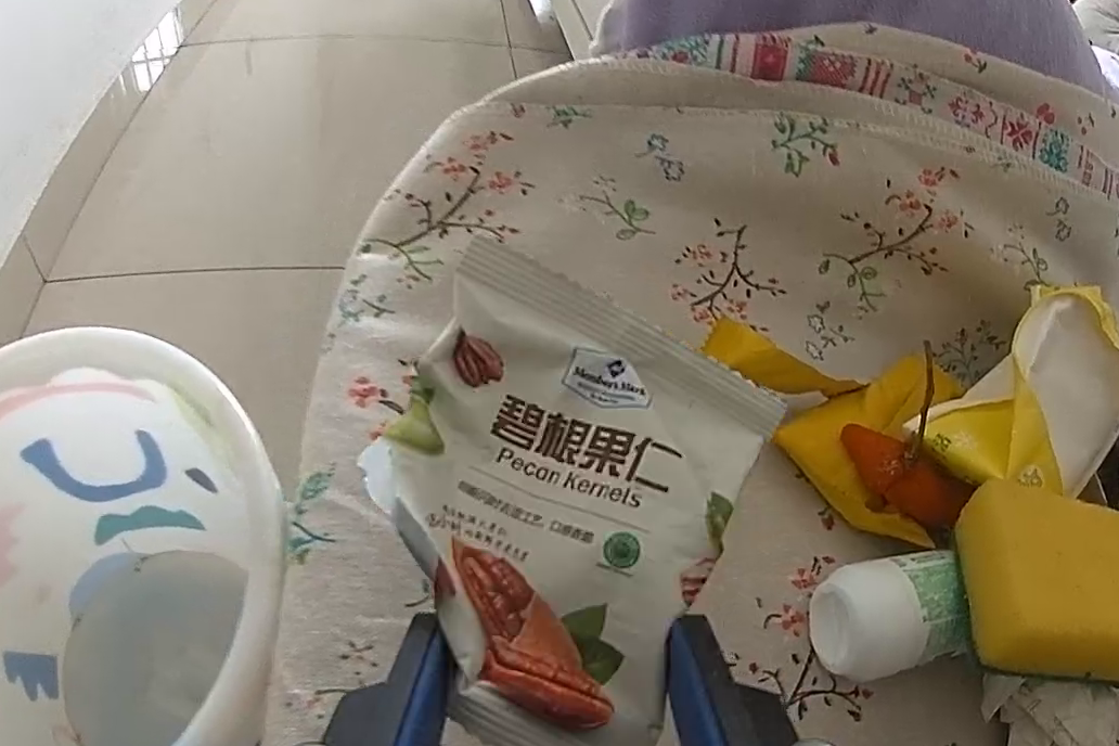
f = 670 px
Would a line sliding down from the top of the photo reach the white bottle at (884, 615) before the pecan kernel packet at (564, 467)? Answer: no
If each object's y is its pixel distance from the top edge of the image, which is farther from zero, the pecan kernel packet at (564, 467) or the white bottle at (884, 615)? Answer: the white bottle
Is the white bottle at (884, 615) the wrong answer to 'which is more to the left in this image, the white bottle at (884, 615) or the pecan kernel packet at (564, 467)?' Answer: yes
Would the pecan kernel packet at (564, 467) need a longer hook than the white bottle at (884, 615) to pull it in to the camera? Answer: no
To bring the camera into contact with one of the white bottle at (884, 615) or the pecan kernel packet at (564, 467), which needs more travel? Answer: the white bottle
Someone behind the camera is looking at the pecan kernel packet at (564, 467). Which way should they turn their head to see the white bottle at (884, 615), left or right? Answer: right
